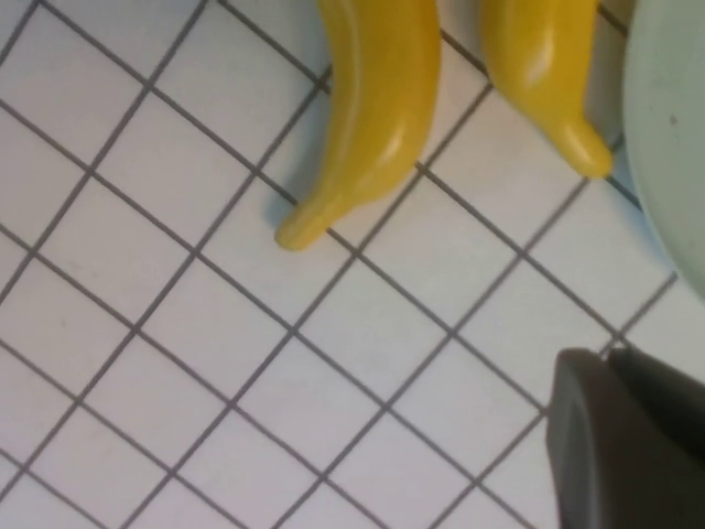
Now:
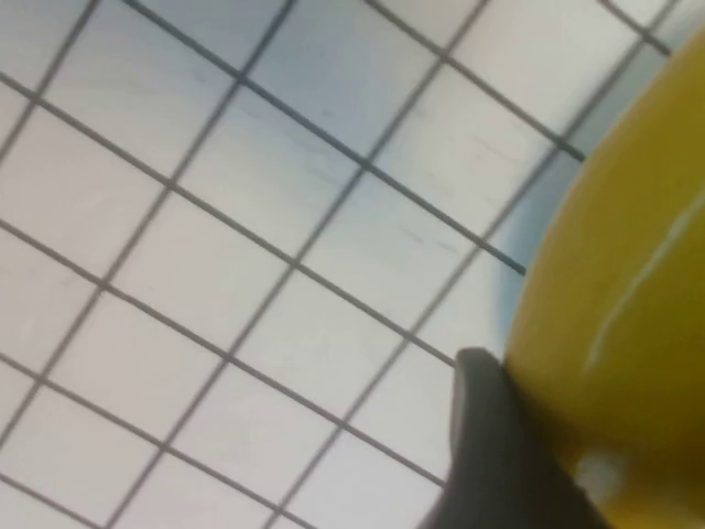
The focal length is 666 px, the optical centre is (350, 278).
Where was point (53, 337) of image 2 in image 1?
[160, 38]
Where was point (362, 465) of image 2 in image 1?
[432, 214]
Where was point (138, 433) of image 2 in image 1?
[226, 149]
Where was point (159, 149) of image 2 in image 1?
out of view
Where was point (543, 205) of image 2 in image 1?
out of view
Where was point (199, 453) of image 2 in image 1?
[280, 178]
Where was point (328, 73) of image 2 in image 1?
out of view
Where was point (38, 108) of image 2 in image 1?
out of view
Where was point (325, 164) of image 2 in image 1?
out of view
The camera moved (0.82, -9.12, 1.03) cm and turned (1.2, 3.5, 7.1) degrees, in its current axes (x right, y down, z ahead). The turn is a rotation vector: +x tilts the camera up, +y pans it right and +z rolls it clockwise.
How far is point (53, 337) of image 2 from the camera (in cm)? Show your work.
In image 1: (160, 38)
Lens distortion: small
With the camera's turn undone = (160, 38) rotated by (-1.2, -3.5, -7.1) degrees = (89, 77)
Parallax in y = 77 − 337 = -260 px
Pixels from centre = 77 − 278 = -201 px
Depth = (focal length × move down − pixels from centre × move ahead) ÷ parallax = (666 × (-9.12) − (-201) × 1.03) ÷ (-260) = (-6073.92 − (-207.03)) ÷ (-260) = -5866.89 ÷ (-260) = 22.6 cm
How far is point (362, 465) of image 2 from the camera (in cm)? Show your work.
In image 1: (432, 214)
Lens distortion: small
With the camera's turn undone = (432, 214) rotated by (-1.2, -3.5, -7.1) degrees = (383, 221)
Parallax in y = 221 − 465 = -244 px
Pixels from centre = 221 − 278 = -57 px
Depth = (focal length × move down − pixels from centre × move ahead) ÷ parallax = (666 × (-9.12) − (-57) × 1.03) ÷ (-244) = (-6073.92 − (-58.71)) ÷ (-244) = -6015.21 ÷ (-244) = 24.7 cm
